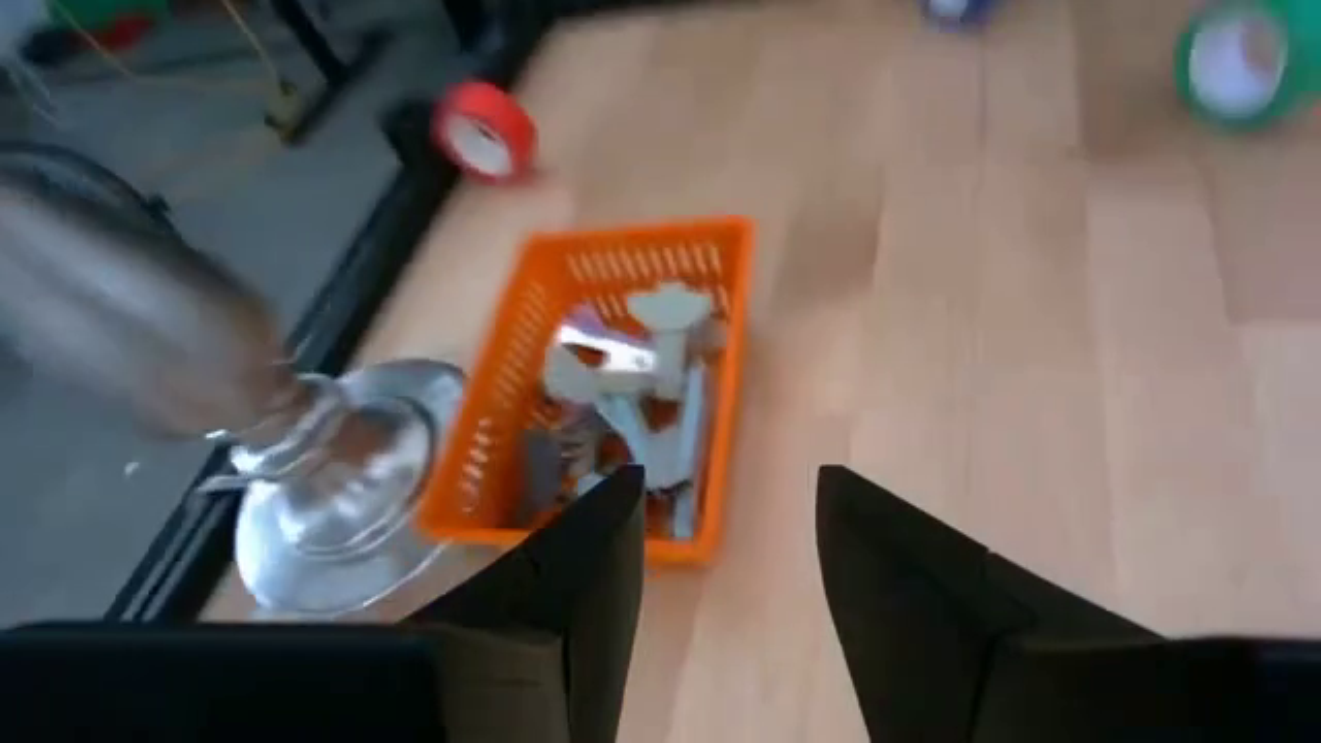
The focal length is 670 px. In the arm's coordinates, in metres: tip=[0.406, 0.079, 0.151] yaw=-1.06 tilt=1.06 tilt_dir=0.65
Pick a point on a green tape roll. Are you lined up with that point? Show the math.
Green tape roll: pixel (1249, 42)
Going straight down, the gripper lands at: (811, 716)
Gap right in the picture ≈ 0.233 m
Gap up in the picture ≈ 0.248 m
Picture right, in the arm's axes = (cos(yaw), sin(yaw)) = (cos(-1.06), sin(-1.06)) = (0.489, -0.872)
Picture up, in the arm's axes = (-sin(yaw), cos(yaw)) = (0.872, 0.489)
Move = gap right × picture right + gap up × picture up = 0.233 × (0.489, -0.872) + 0.248 × (0.872, 0.489) = (0.330, -0.082) m
Target = tip + move = (0.406, 0.079) + (0.330, -0.082) = (0.736, -0.003) m
Length of the move = √(0.330² + (-0.082)²) = 0.340 m
Lined up (within 0.02 m)? 0.340 ≥ 0.02, so no
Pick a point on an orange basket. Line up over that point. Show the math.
Orange basket: pixel (581, 267)
Going straight down, the gripper lands at: (811, 716)
Gap right in the picture ≈ -0.080 m
Gap up in the picture ≈ 0.193 m
Picture right, in the arm's axes = (cos(yaw), sin(yaw)) = (cos(-1.06), sin(-1.06)) = (0.489, -0.872)
Picture up, in the arm's axes = (-sin(yaw), cos(yaw)) = (0.872, 0.489)
Move = gap right × picture right + gap up × picture up = -0.080 × (0.489, -0.872) + 0.193 × (0.872, 0.489) = (0.129, 0.164) m
Target = tip + move = (0.406, 0.079) + (0.129, 0.164) = (0.535, 0.243) m
Length of the move = √(0.129² + 0.164²) = 0.209 m
Lined up before the move (within 0.02 m)? 0.209 ≥ 0.02, so no
